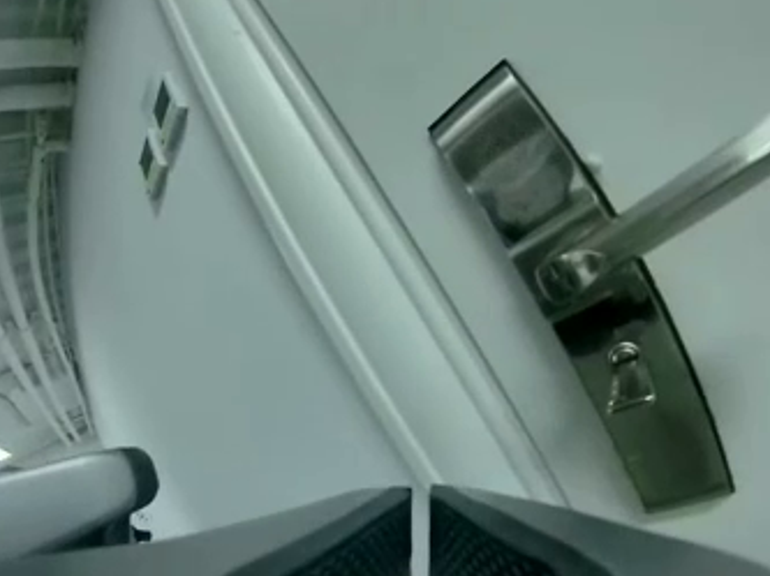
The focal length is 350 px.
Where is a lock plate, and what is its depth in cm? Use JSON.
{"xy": [495, 137], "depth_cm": 19.5}
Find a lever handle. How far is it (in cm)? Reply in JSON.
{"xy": [597, 246], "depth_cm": 13.9}
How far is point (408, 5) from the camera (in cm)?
19.8
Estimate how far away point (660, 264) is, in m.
0.176
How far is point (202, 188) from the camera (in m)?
0.396
